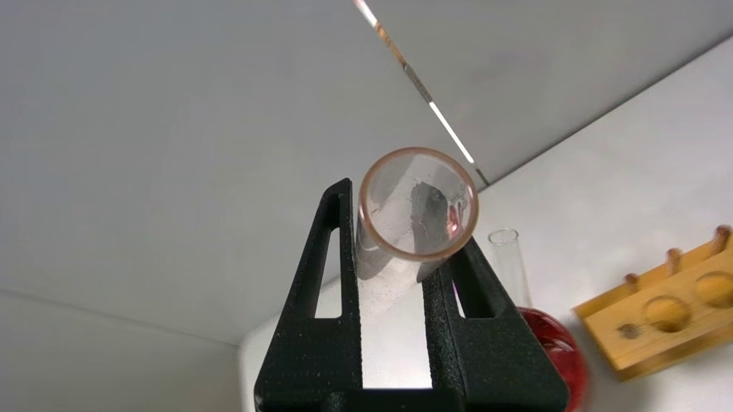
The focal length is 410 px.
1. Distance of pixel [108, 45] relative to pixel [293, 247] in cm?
As the crow flies, pixel [293, 247] to pixel [108, 45] is 26.0 centimetres.
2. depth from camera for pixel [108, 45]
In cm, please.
Along the camera's viewing axis, pixel [108, 45] is 23.9 centimetres out.
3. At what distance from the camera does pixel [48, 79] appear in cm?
Pixel [48, 79] is at a depth of 24.3 centimetres.
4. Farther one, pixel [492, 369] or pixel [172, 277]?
Between pixel [492, 369] and pixel [172, 277], the greater distance from the camera belongs to pixel [172, 277].
